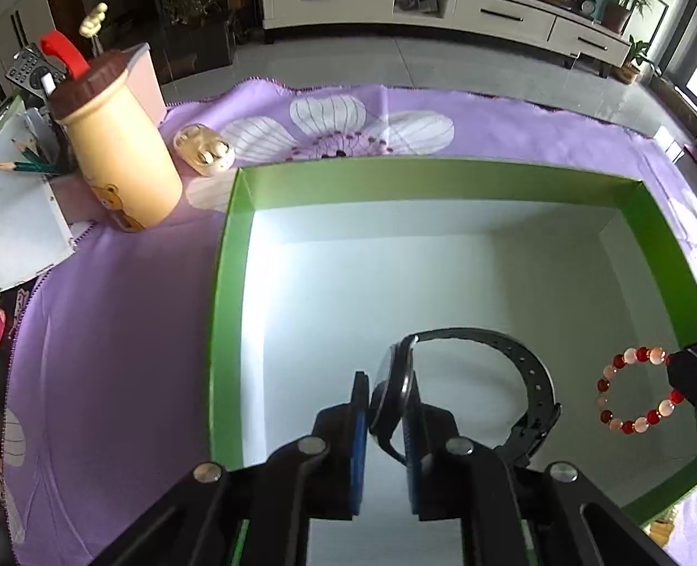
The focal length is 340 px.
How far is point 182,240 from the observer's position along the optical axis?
0.234 metres

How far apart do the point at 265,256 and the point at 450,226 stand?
125 mm

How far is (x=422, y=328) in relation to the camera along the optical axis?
0.648ft

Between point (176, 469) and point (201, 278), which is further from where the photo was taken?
point (201, 278)

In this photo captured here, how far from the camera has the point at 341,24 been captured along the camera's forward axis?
128.3cm

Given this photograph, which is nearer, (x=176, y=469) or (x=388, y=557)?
(x=388, y=557)

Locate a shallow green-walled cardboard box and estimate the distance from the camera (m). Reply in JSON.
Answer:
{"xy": [229, 298], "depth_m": 0.144}

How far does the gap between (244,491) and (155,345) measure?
0.163m

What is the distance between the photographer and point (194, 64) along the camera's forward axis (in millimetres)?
1181

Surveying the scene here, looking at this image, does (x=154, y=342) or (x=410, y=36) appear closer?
(x=154, y=342)

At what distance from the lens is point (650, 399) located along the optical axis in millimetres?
161

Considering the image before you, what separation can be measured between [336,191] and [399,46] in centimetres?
155.9

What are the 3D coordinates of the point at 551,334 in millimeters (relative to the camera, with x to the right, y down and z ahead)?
(133, 33, 192)

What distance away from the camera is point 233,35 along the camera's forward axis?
1189mm

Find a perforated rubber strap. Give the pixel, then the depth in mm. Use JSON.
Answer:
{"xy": [540, 388], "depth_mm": 111}

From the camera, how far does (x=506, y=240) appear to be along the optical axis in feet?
0.741

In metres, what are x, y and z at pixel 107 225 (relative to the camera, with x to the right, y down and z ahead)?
(-0.218, -0.053, 0.246)

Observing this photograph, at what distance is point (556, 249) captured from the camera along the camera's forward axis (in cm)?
22.2

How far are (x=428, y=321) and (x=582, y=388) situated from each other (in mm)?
115
